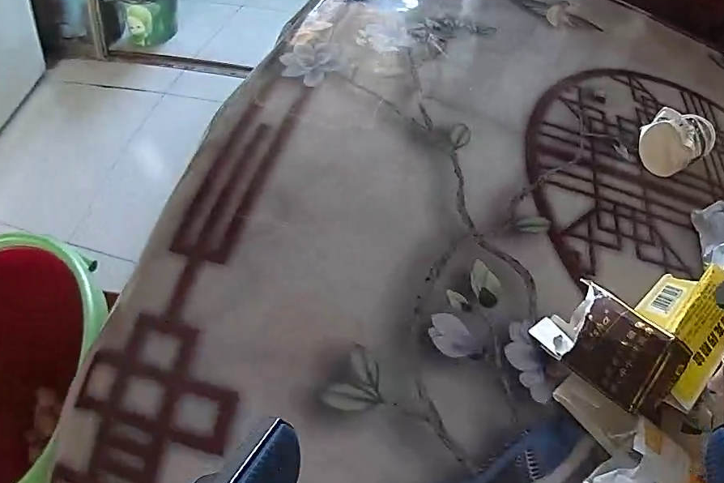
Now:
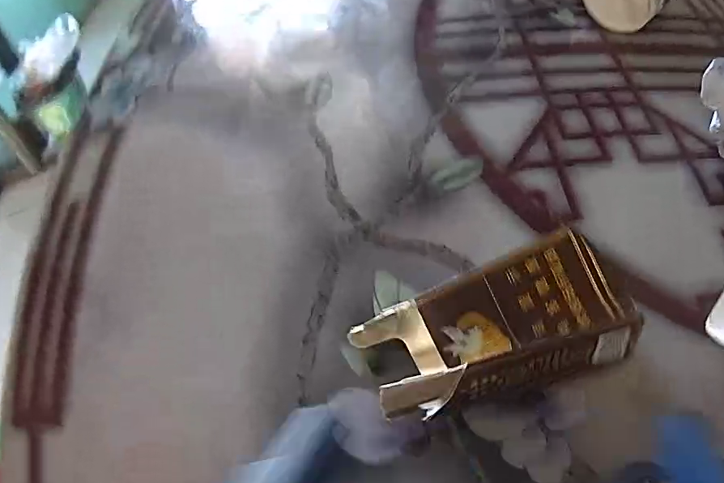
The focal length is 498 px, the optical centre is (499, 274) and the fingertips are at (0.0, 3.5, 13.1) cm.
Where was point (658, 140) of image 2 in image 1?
[653, 250]
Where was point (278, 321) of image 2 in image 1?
[411, 263]
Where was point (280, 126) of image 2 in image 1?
[432, 147]
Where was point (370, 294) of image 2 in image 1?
[470, 269]
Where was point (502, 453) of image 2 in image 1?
[520, 376]
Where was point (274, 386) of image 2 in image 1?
[401, 298]
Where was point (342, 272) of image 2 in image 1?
[456, 252]
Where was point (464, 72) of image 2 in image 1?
[552, 164]
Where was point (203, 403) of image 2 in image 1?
[352, 291]
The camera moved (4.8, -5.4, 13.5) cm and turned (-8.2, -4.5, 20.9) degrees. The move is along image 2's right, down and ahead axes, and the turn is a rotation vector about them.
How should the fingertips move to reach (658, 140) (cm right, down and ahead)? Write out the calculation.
Match in image 1: (653, 250)
Lens distortion: too large to triangulate
Depth by eye ≈ 23.8 cm
Right of the camera ≈ 8.1 cm
Down from the camera ≈ -6.8 cm
Offset = (right, down, depth) − fingertips = (8.1, -6.8, 23.8) − (0.0, 3.5, 13.1) = (8.1, -10.3, 10.7) cm
Between the fingers? no
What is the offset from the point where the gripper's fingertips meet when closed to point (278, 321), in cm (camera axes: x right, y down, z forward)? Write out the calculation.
Match in image 1: (411, 263)
Lens distortion: too large to triangulate
Depth by eye ≈ 18.0 cm
Right of the camera ≈ -8.6 cm
Down from the camera ≈ 1.8 cm
Offset = (right, down, depth) − fingertips = (-8.6, 1.8, 18.0) − (0.0, 3.5, 13.1) = (-8.6, -1.7, 4.9) cm
Between the fingers? no
